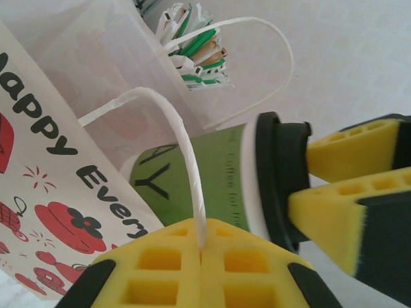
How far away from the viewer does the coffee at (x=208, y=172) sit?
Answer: about 151 mm
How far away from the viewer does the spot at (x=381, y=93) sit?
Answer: about 508 mm
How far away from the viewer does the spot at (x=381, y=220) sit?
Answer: about 99 mm
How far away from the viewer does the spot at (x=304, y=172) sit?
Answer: about 142 mm
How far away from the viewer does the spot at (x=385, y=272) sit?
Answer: about 105 mm
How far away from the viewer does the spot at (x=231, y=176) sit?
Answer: about 140 mm
